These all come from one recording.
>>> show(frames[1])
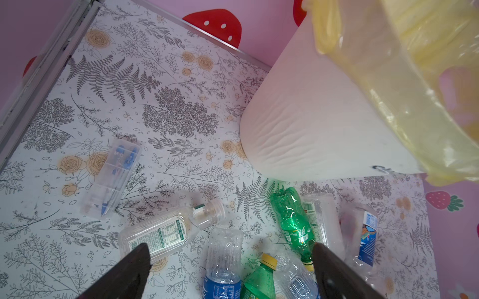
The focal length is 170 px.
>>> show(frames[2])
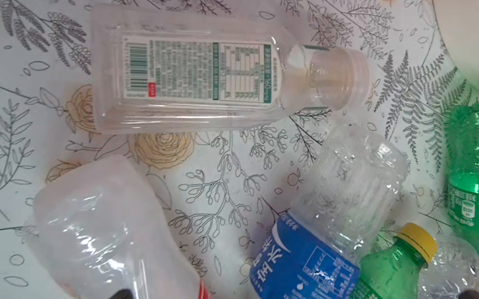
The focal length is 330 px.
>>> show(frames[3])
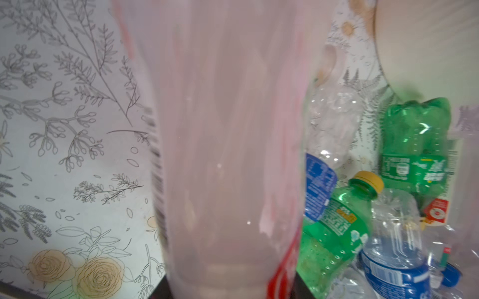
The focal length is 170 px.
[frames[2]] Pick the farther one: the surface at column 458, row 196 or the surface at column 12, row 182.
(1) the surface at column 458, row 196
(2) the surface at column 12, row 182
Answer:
(1) the surface at column 458, row 196
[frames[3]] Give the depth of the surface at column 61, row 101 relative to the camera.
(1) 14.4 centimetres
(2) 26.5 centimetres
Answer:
(1) 14.4 centimetres
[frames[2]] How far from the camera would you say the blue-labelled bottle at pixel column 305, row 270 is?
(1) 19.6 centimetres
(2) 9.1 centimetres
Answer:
(1) 19.6 centimetres
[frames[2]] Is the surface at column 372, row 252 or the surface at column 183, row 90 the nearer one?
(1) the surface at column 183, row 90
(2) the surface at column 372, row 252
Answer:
(1) the surface at column 183, row 90
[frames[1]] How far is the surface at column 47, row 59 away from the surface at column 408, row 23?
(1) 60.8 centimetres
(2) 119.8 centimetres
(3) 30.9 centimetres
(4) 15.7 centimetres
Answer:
(1) 60.8 centimetres
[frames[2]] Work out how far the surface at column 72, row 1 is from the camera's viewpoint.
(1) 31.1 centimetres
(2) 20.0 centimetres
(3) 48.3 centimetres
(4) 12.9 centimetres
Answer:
(2) 20.0 centimetres
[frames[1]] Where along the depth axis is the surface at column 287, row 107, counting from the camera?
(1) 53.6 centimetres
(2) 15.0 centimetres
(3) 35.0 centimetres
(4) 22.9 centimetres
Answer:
(4) 22.9 centimetres
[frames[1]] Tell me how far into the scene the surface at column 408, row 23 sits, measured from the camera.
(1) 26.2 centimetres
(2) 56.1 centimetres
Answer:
(1) 26.2 centimetres
